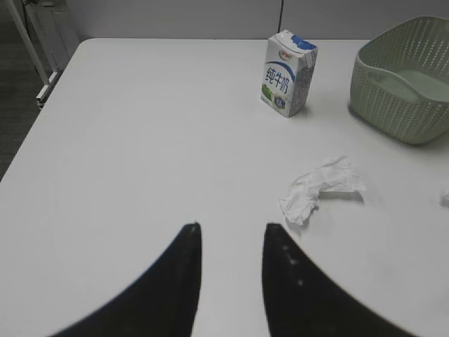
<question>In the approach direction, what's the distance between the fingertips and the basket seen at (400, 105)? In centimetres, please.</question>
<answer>Approx. 34.9 cm</answer>
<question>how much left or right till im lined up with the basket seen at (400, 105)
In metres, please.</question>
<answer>Right 0.222 m</answer>
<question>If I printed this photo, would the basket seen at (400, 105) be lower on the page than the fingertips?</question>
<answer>No</answer>
